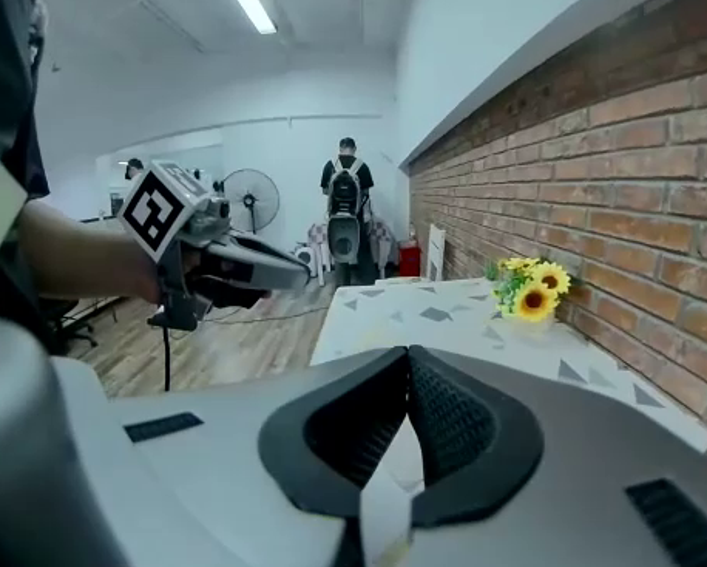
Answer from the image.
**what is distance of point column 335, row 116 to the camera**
~258 cm

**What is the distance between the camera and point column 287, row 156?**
~285 cm

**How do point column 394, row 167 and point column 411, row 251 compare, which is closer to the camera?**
point column 411, row 251

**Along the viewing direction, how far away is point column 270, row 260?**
~23 cm

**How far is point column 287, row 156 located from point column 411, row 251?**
~207 cm

